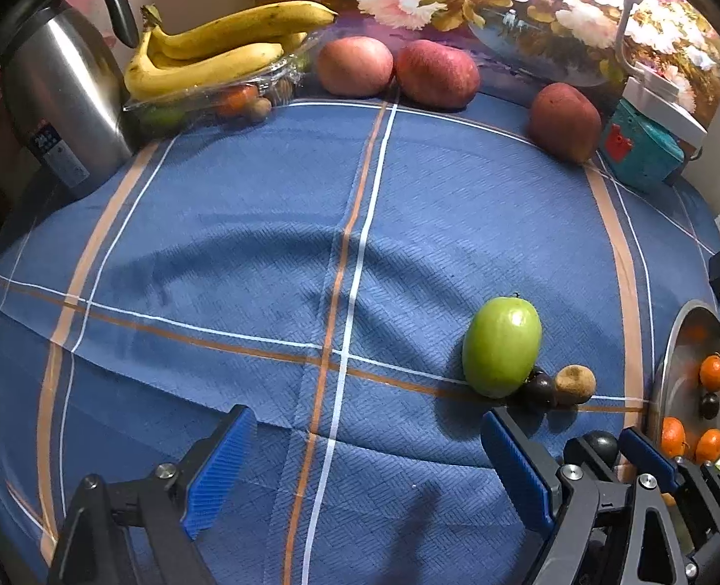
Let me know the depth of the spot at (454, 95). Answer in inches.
Roughly 8.8 in
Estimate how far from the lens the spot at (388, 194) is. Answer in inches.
Roughly 7.8 in
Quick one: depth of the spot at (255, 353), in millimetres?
Roughly 153 mm
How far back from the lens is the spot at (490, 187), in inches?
Roughly 7.9 in
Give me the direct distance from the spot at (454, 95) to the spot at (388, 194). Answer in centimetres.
Roughly 13.3 cm
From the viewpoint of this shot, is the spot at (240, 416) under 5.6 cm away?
No
